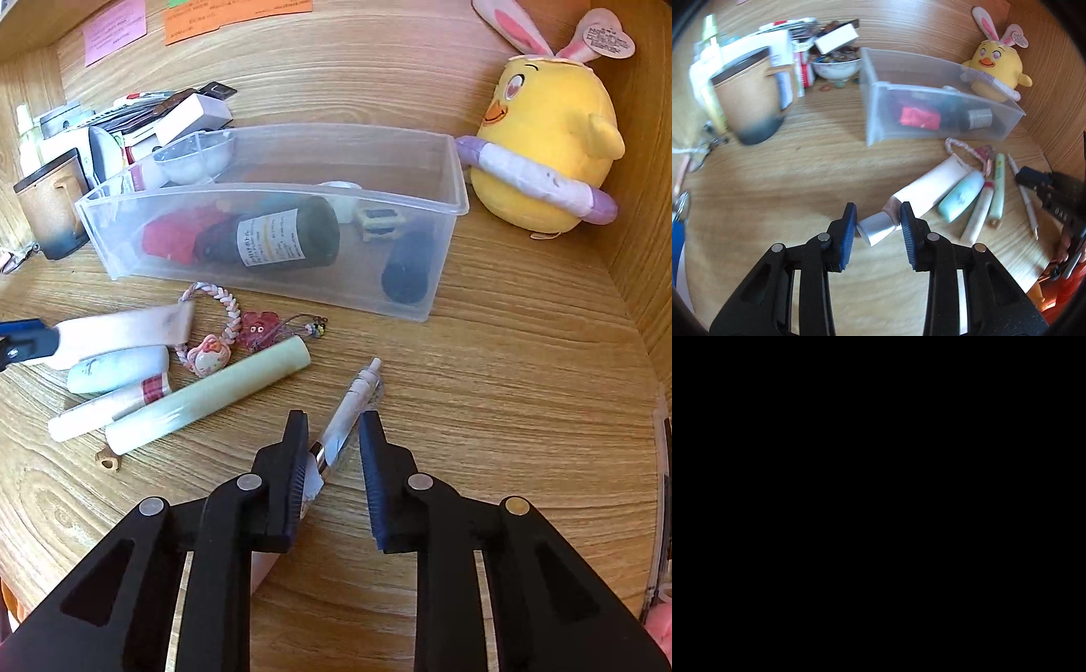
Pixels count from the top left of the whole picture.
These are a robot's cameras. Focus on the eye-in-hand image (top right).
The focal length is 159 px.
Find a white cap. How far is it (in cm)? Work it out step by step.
Position in the image: (876, 229)
Endpoints: (861, 237), (890, 217)
Apparent size = √((890 − 861)² + (237 − 217)²) = 35 px
True size ≈ 2.7 cm
Distance = focal length × true size / apparent size = 159 × 2.7 / 35 = 12.3 cm
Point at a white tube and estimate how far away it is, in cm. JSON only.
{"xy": [979, 212], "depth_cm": 13.1}
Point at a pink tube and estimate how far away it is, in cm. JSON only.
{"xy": [933, 186], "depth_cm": 14.3}
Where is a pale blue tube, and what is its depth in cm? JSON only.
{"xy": [962, 196], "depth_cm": 13.9}
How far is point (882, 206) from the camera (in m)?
0.143
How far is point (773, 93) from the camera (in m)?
0.146
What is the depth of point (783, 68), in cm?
12.1
